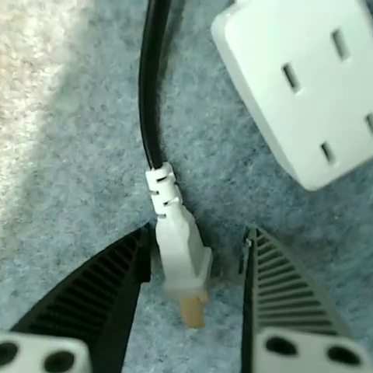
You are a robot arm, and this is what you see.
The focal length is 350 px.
**Question:** Could you estimate how far the white outlet block seen at [311, 85] is from the camera in millimetres? Roughly is fine. Tell me briefly.
**Answer:** Approximately 81mm.

**Question:** For this image, determine the depth of the spot at [175, 159]. Answer in millimetres. Roughly is fine. Tell me briefly.
**Answer:** 107mm, roughly.

**Question:** Looking at this photo, what's the depth of the spot at [149, 99] in millimetres? Roughly is fine. Answer in a sentence.
**Answer:** The camera is 95mm from the spot at [149, 99].

**Question:** Can you estimate how far the spot at [207, 68] is from the white outlet block seen at [311, 85] in millimetres? Roughly is fine. Tell me briefly.
**Answer:** 28mm or so.

**Question:** Camera-to-spot at [237, 311] range in millimetres? Roughly is fine. Tell me briefly.
**Answer:** Somewhere near 141mm.

**Question:** What depth would a depth sensor at the camera report for the spot at [346, 317] in millimetres? Roughly is fine. Tell me briefly.
**Answer:** Roughly 150mm.

**Question:** How far is the spot at [86, 249] from where the picture was taken in millimetres? Roughly is fine. Tell me briefly.
**Answer:** Close to 118mm.

